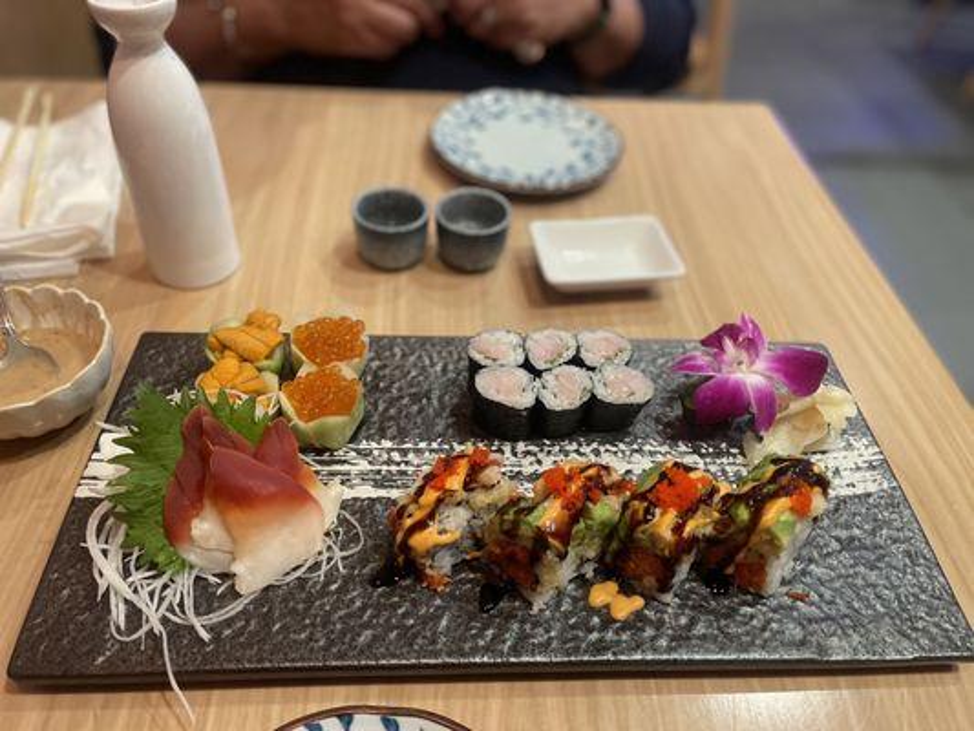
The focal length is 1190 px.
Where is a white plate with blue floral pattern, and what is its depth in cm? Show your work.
Pixel: (525, 143)
Opposite edges: (432, 130), (622, 152)
Size in the image = √((622 − 432)² + (152 − 130)²) = 191 px
True size ≈ 12.4 cm
Distance = focal length × true size ÷ size in the image = 1190 × 12.4 ÷ 191 = 77.3 cm
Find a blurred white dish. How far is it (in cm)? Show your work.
Pixel: (605, 253)
Opposite edges: (534, 249), (678, 254)
Size in the image = √((678 − 534)² + (254 − 249)²) = 144 px
True size ≈ 8.3 cm
Distance = focal length × true size ÷ size in the image = 1190 × 8.3 ÷ 144 = 68.6 cm
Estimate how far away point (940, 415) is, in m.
0.605
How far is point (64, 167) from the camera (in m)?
0.693
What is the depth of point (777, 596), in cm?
50.5
